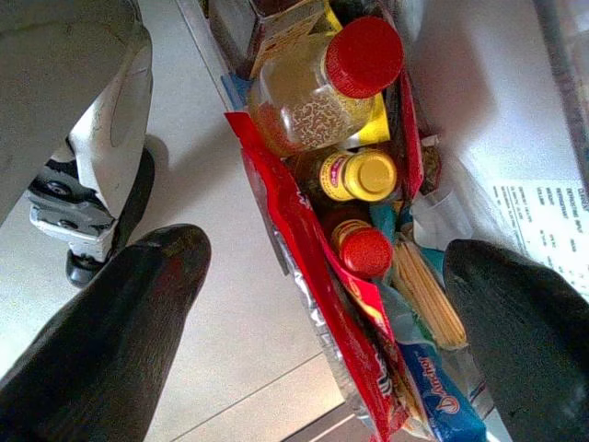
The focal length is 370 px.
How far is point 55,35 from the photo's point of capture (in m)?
0.141

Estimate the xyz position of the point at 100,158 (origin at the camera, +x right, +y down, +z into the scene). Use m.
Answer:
(-0.130, -0.040, 0.249)

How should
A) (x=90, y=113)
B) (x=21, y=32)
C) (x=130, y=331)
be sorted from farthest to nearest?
(x=90, y=113), (x=21, y=32), (x=130, y=331)

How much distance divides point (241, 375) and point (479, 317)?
0.650 metres

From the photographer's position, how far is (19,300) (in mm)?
549

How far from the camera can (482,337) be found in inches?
3.27

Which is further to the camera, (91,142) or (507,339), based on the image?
(91,142)

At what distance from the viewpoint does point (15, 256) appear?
53.0 cm

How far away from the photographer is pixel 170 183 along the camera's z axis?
574 mm

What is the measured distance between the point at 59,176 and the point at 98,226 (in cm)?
8.7

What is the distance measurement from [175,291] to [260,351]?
2.060ft

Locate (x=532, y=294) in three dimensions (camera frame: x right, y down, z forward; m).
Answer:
(0.043, 0.014, 0.068)

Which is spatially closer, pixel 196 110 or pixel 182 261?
pixel 182 261

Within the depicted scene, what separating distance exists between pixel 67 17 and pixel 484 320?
0.179m

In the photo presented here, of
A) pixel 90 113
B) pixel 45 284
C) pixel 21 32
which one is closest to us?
pixel 21 32

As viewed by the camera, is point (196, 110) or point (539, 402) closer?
point (539, 402)

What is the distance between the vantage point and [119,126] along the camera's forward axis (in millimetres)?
241

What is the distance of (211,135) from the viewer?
0.571 meters

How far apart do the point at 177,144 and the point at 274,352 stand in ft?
1.291

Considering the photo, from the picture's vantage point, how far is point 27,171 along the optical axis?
5.68 inches

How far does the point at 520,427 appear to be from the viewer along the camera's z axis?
0.072 metres

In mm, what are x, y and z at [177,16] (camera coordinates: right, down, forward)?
(-163, -280, 515)

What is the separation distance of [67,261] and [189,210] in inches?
7.17
